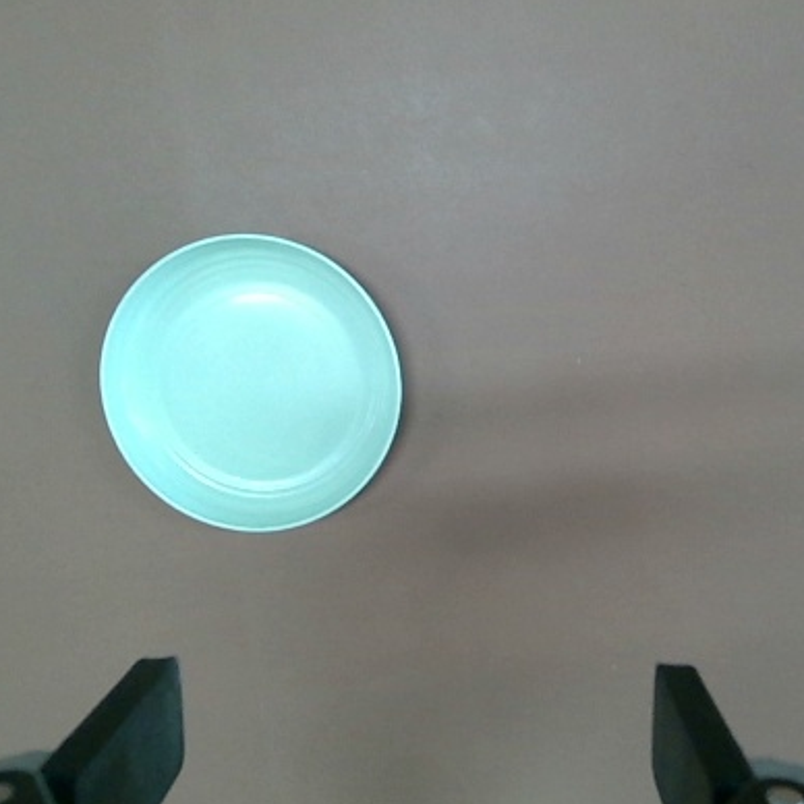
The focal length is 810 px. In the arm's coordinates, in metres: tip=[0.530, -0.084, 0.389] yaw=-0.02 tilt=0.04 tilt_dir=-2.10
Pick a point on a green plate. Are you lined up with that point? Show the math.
Green plate: at (253, 382)
Spot straight below the gripper: (466, 392)
Gap right in the image ≈ -0.145 m
Gap up in the image ≈ 0.009 m
Image right, in the arm's axes = (cos(yaw), sin(yaw)) = (cos(-0.02), sin(-0.02)) = (1.000, -0.020)
Image up, in the arm's axes = (-sin(yaw), cos(yaw)) = (0.020, 1.000)
Move = gap right * image right + gap up * image up = -0.145 * (1.000, -0.020) + 0.009 * (0.020, 1.000) = (-0.145, 0.012) m
New position = tip + move = (0.530, -0.084) + (-0.145, 0.012) = (0.385, -0.072) m
Distance to move = sqrt((-0.145)^2 + 0.012^2) = 0.145 m
Lined up (within 0.02 m)? 0.145 >= 0.02, so no
